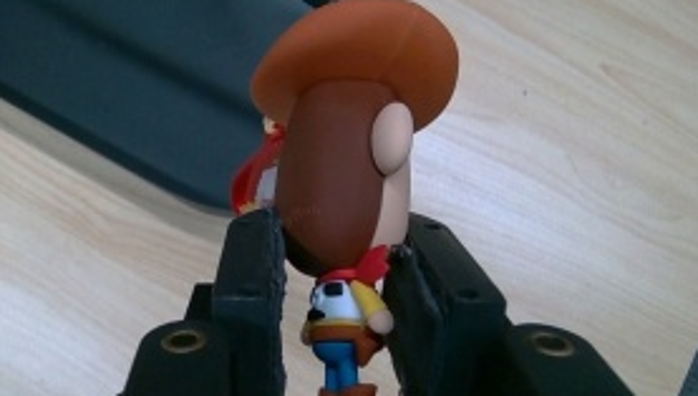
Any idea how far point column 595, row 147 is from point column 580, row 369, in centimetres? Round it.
31 cm
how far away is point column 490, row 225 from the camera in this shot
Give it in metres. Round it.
0.33 m
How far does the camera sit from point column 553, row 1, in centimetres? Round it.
36 cm
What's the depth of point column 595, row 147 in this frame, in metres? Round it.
0.35 m
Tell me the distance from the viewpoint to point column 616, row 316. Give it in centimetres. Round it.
33 cm
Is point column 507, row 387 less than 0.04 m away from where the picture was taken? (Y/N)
N
